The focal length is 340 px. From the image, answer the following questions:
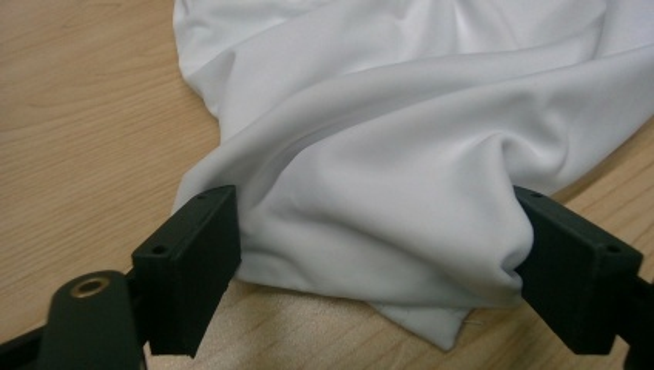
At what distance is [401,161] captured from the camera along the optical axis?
8.9cm

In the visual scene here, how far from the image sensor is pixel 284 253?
89mm

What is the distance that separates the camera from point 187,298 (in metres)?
0.063

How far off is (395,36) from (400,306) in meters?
0.096

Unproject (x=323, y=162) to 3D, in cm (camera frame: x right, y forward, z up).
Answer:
(-0.1, 8.8, 0.6)

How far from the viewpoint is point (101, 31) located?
0.175m

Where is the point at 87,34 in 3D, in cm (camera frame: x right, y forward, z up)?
(-12.6, 17.4, 7.9)

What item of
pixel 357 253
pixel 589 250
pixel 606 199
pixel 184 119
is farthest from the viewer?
pixel 184 119

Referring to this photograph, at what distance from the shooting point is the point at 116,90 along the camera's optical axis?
15.3 cm

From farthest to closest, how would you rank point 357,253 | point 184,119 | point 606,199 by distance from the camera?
point 184,119, point 606,199, point 357,253

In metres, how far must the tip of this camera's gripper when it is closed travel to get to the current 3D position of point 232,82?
0.060

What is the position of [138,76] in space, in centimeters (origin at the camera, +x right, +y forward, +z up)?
(-8.9, 15.6, 5.1)

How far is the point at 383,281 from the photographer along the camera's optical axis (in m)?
0.083

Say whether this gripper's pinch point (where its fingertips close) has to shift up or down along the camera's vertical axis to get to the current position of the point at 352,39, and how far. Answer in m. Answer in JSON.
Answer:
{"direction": "up", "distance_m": 0.059}

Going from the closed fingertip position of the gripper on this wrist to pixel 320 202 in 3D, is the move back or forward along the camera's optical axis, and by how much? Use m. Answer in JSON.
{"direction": "back", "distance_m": 0.028}

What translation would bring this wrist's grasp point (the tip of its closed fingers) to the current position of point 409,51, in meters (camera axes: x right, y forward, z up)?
(0.021, 0.009, 0.057)

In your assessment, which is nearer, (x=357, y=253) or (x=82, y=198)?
(x=357, y=253)

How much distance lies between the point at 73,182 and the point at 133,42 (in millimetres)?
81

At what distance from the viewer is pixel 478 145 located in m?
0.089

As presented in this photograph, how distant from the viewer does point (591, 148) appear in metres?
0.101

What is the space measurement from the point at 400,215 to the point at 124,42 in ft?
0.557

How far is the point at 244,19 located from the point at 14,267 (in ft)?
0.428

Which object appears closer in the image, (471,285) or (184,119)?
(471,285)

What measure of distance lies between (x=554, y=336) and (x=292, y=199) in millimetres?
79

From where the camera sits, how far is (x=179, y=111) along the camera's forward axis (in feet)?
0.471

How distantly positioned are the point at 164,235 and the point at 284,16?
0.397ft
